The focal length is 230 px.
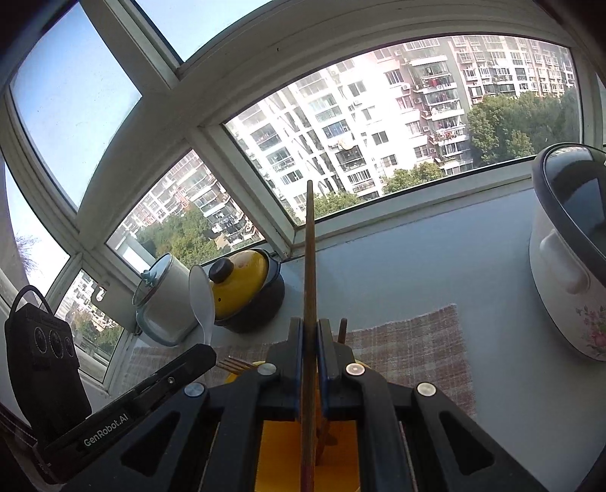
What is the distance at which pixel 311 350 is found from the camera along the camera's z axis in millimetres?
109

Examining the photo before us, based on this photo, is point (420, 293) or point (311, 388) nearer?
point (311, 388)

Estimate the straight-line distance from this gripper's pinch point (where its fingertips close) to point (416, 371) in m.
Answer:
0.189

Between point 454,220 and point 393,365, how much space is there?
0.274 meters

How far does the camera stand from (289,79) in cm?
27.5

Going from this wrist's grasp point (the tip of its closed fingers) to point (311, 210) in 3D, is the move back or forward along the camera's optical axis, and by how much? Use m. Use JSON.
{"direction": "forward", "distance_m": 0.037}

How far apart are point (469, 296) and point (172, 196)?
2.057 feet

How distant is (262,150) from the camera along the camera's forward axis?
1.293 ft

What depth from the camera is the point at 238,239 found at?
57.6 centimetres

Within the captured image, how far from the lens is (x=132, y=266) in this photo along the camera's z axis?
0.733 m

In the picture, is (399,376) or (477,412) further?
(399,376)

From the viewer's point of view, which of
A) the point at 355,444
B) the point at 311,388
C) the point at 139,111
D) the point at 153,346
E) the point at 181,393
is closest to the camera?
the point at 181,393

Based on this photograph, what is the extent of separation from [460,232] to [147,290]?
0.658m

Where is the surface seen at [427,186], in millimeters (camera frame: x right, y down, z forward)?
(243, -152, 400)

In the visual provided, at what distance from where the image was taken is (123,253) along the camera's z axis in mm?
682

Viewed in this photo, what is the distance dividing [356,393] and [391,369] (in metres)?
0.215

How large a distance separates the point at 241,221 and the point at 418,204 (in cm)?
38.8

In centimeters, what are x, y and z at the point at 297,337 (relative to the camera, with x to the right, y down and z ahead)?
(-0.4, 3.3, 10.0)

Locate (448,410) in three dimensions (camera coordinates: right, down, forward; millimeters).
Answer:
(45, 47, 52)

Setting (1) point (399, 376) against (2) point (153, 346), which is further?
(2) point (153, 346)

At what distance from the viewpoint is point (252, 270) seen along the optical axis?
383 mm

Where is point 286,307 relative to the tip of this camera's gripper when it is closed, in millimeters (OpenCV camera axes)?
(-36, 44, 284)

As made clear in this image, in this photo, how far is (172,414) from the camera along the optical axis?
5.2 centimetres

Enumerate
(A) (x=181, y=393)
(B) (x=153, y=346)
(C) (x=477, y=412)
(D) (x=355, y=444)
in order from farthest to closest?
(B) (x=153, y=346), (D) (x=355, y=444), (C) (x=477, y=412), (A) (x=181, y=393)

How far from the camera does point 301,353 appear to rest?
0.090 m

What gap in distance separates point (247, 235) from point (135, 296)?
0.344m

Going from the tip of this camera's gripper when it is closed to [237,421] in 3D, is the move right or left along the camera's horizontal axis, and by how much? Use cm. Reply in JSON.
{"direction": "left", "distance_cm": 2.0}
